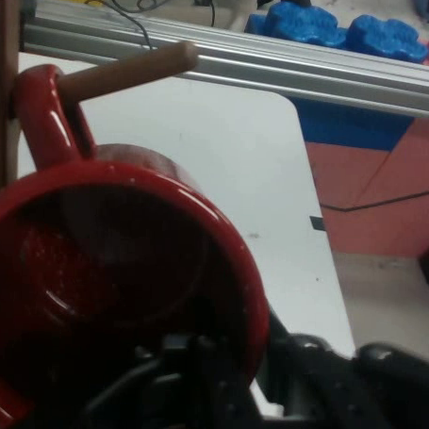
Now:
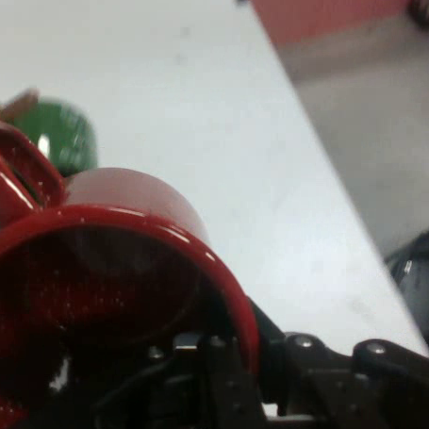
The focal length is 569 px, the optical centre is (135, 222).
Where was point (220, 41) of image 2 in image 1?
[286, 263]
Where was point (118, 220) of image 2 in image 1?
moved
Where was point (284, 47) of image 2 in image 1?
hidden
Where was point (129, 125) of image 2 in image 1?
hidden
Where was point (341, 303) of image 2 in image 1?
out of view
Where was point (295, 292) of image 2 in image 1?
out of view
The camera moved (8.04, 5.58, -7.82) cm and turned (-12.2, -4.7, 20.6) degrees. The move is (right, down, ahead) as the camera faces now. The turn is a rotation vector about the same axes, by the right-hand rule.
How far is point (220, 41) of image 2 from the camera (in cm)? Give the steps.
In image 1: (286, 263)
Lens distortion: small
Without the rotation = (286, 263) rotated by (12.2, 4.7, -20.6) degrees = (322, 76)
Shift in x = 322 - 220 = 102 px
Pixels from centre = 322 - 135 = 187 px
Depth = (focal length · move right - pixels from centre · move ahead) / shift = (569 · 8.04 - 187 · (-7.82)) / 102 = (4574.76 - (-1462.34)) / 102 = 6037.1 / 102 = 59.2 cm
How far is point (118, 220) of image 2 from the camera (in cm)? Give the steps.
In image 1: it moved, so can't triangulate
Depth ≈ 13.9 cm
